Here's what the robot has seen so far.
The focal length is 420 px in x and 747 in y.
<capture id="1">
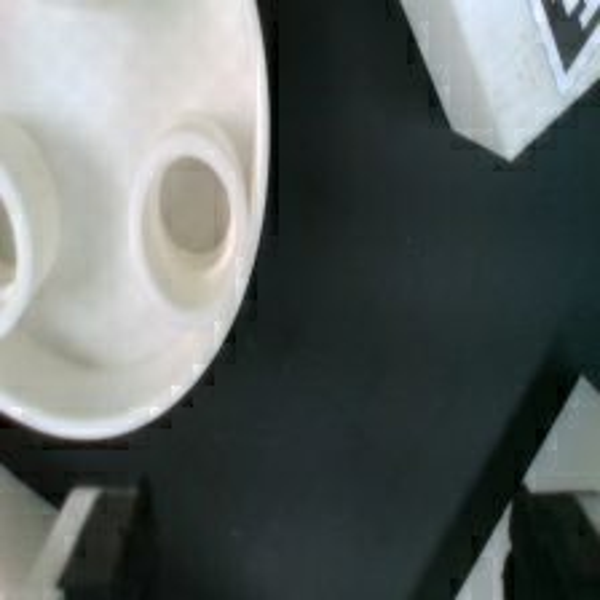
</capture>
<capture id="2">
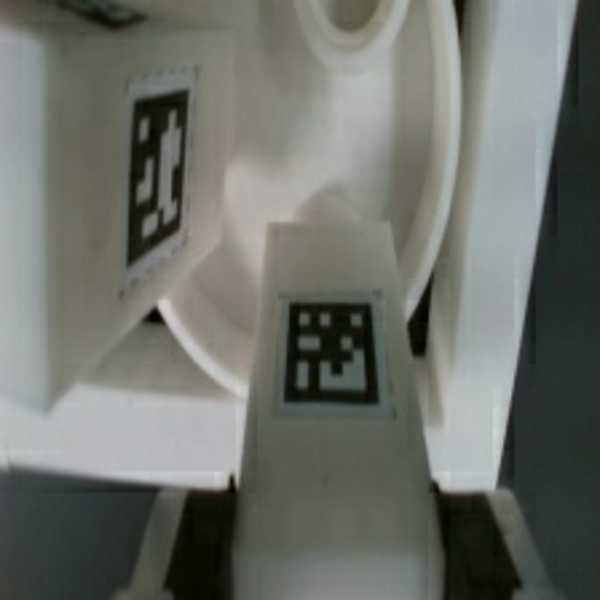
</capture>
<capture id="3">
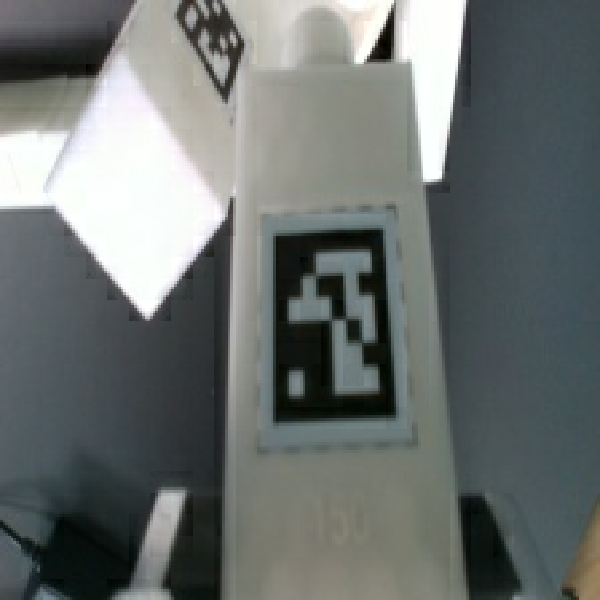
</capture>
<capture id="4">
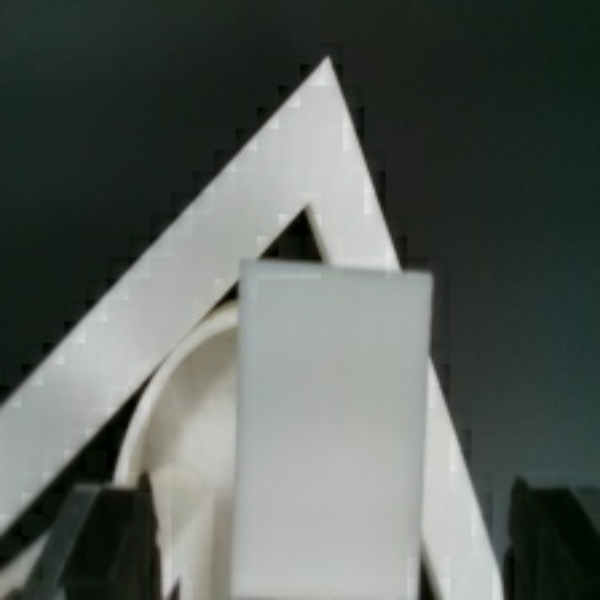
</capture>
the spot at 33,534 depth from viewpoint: 0.170 m.
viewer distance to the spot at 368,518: 0.079 m.
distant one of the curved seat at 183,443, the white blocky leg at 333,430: The curved seat.
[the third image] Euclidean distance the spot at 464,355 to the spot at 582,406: 0.094 m.
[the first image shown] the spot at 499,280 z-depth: 0.169 m.
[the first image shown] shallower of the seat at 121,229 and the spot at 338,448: The seat at 121,229.
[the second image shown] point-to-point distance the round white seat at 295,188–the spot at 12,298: 0.092 m.
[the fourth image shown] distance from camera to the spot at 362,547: 0.079 m.
